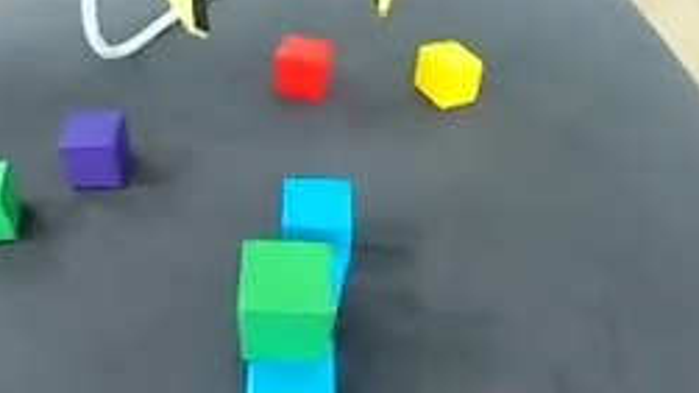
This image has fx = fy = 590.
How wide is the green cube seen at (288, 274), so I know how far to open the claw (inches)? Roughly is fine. 1 in
